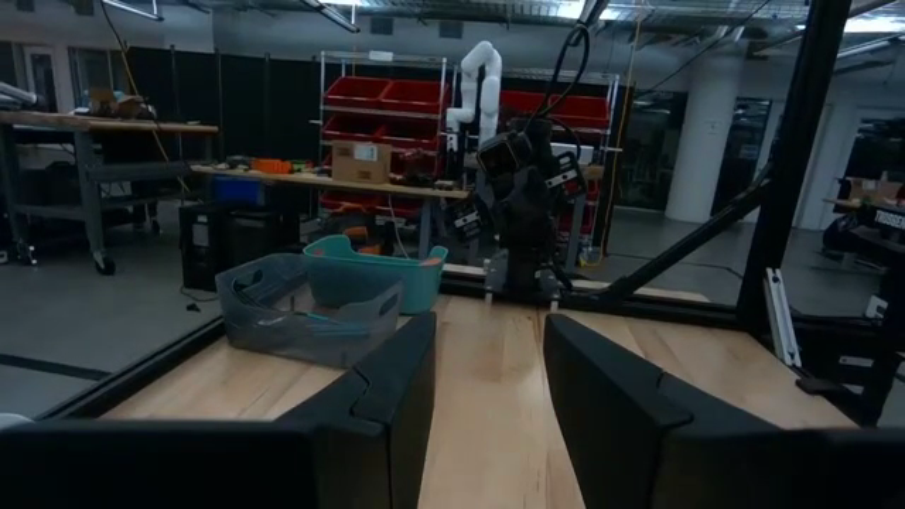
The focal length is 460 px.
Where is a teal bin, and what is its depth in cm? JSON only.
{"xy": [331, 273], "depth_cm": 63.9}
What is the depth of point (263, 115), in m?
4.28
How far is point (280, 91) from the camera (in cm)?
423.7
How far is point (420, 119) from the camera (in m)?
3.59
